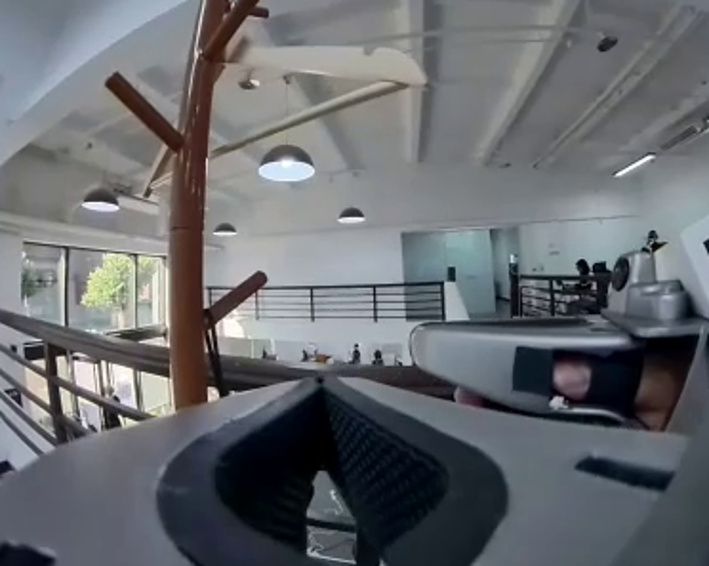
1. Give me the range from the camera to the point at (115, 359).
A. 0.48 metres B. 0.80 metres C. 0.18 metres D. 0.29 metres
B
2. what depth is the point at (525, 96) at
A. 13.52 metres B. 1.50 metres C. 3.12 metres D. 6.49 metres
C
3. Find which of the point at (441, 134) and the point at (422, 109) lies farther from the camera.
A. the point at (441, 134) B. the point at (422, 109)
A
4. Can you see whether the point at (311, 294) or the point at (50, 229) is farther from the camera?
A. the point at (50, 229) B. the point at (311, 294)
B
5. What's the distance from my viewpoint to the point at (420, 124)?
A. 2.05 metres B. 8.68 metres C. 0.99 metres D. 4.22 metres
D
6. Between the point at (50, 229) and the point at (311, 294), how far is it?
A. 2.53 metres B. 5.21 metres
B
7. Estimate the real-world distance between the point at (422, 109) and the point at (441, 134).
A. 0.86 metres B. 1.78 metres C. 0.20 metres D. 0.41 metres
A
